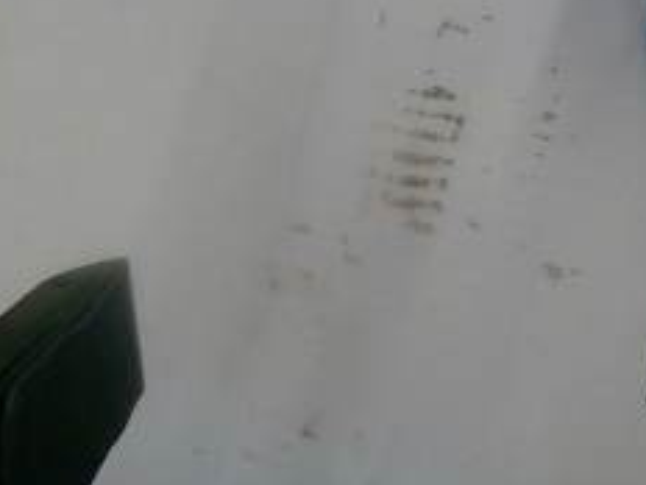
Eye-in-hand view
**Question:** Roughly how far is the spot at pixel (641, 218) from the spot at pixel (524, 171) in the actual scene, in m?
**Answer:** My estimate is 0.059 meters.

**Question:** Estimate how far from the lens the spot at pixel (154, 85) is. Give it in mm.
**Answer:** Roughly 325 millimeters.

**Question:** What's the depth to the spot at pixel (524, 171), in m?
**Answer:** Around 0.293 meters.

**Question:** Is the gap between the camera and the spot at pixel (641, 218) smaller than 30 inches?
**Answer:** Yep.

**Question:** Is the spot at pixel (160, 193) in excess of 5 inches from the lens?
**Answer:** Yep.

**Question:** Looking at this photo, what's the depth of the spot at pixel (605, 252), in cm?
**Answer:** Approximately 28.4 centimeters.

